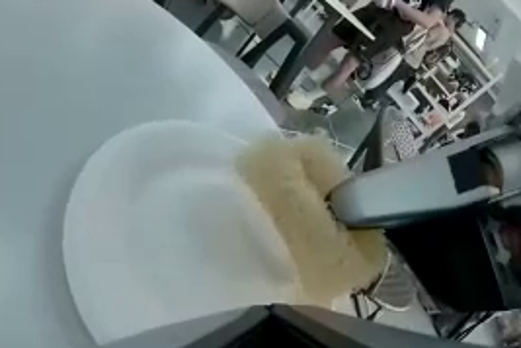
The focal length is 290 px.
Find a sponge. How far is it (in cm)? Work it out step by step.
Position in the image: (289, 174)
Opposite edges: (275, 137), (354, 287)
Size in pixels = √((354 - 275)² + (287 - 137)²) = 170 px
Real size ≈ 9.4 cm
Distance = focal length · real size / size in pixels = 290 · 9.4 / 170 = 16.0 cm
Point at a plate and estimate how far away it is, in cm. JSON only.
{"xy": [168, 237], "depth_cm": 13.8}
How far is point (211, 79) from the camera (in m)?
0.25
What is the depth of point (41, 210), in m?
0.11
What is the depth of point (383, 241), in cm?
15.9
